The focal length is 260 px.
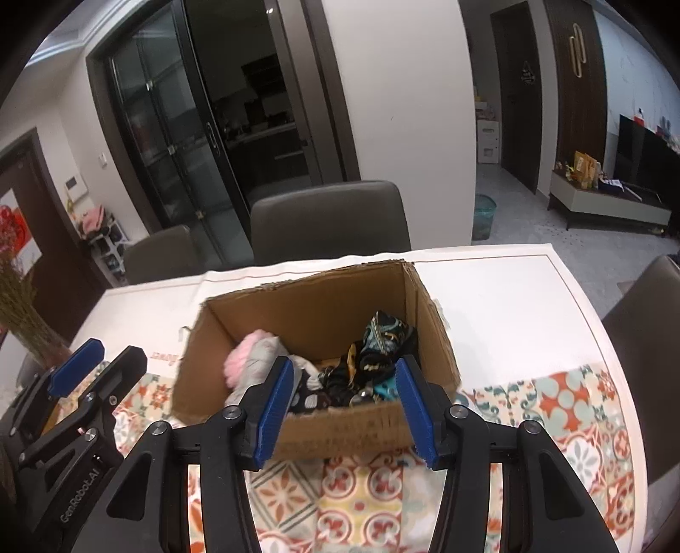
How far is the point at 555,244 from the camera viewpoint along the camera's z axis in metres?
1.475

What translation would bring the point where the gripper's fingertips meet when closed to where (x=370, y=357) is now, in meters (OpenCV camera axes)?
(0.023, 0.024, 0.111)

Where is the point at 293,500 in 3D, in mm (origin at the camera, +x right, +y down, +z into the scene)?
(-59, 237, 227)

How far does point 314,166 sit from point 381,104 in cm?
60.7

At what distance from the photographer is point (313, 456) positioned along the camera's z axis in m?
0.242

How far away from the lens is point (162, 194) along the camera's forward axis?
4.697 ft

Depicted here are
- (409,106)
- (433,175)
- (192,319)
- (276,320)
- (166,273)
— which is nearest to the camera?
(276,320)

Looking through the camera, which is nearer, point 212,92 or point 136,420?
point 136,420

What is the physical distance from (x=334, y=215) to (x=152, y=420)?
557 millimetres

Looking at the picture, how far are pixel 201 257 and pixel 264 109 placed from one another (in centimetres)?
327.1

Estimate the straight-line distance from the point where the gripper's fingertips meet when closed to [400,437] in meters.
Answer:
0.132

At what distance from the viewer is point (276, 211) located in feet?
1.914

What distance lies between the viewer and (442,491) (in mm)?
207

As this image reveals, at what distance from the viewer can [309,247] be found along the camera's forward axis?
1.973ft

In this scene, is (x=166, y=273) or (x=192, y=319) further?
(x=166, y=273)

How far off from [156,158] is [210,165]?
1.501 feet

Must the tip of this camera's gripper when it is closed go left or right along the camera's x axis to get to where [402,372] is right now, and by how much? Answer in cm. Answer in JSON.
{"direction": "right", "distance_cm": 2.4}

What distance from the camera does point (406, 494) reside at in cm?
21.4

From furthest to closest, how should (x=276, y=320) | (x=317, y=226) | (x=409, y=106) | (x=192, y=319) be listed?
(x=409, y=106), (x=317, y=226), (x=192, y=319), (x=276, y=320)

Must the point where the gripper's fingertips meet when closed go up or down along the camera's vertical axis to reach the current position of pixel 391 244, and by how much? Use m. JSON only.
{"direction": "up", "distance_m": 0.144}

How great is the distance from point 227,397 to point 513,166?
3.395m

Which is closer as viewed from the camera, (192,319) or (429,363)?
(429,363)

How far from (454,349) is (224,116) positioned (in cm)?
398.9

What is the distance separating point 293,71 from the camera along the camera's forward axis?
1.008 metres

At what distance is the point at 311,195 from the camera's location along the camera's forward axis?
56.4 cm

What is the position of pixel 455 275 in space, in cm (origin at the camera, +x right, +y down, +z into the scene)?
(19.6, -3.1, 43.4)

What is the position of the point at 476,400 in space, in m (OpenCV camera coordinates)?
(0.162, 0.132, 0.274)
